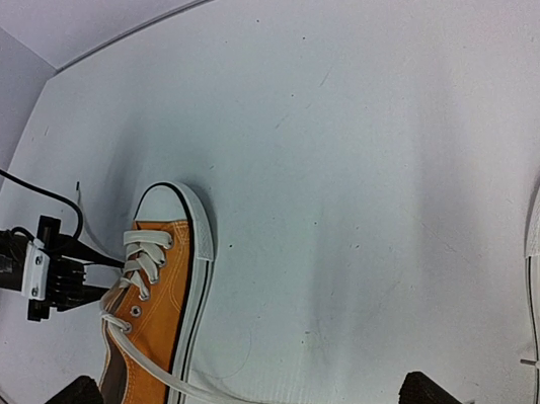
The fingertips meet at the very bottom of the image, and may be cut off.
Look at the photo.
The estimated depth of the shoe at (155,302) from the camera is 286mm.
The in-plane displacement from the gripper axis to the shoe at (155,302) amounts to 84mm to the left and 102mm down.
